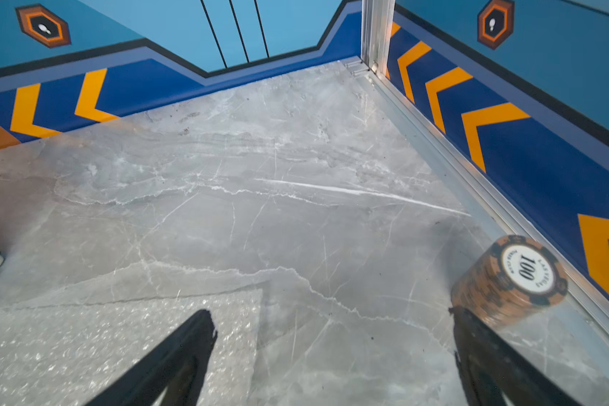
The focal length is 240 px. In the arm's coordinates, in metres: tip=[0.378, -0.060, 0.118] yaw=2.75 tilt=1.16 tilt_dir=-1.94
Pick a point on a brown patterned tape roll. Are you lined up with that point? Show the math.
Brown patterned tape roll: at (514, 283)
Spot straight below the gripper: (341, 359)
Gap right in the image ≈ 0.101 m
Gap up in the image ≈ 0.028 m
Image right, in the arm's axes = (cos(yaw), sin(yaw)) = (cos(2.75), sin(2.75)) = (-0.924, 0.382)
Image up, in the arm's axes = (-sin(yaw), cos(yaw)) = (-0.382, -0.924)
Move = gap right × image right + gap up × image up = 0.101 × (-0.924, 0.382) + 0.028 × (-0.382, -0.924) = (-0.104, 0.013) m
Target = tip + move = (0.378, -0.060) + (-0.104, 0.013) = (0.274, -0.047) m
Distance to move = √((-0.104)² + 0.013²) = 0.105 m
Lined up (within 0.02 m)? 0.105 ≥ 0.02, so no
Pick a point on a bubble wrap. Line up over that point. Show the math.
Bubble wrap: at (63, 350)
Spot straight below the gripper: (341, 359)
Gap right in the image ≈ -0.216 m
Gap up in the image ≈ 0.004 m
Image right, in the arm's axes = (cos(yaw), sin(yaw)) = (cos(2.75), sin(2.75)) = (-0.924, 0.382)
Image up, in the arm's axes = (-sin(yaw), cos(yaw)) = (-0.382, -0.924)
Move = gap right × image right + gap up × image up = -0.216 × (-0.924, 0.382) + 0.004 × (-0.382, -0.924) = (0.198, -0.086) m
Target = tip + move = (0.378, -0.060) + (0.198, -0.086) = (0.576, -0.146) m
Distance to move = √(0.198² + (-0.086)²) = 0.216 m
Lined up already (within 0.02 m)? 0.216 ≥ 0.02, so no
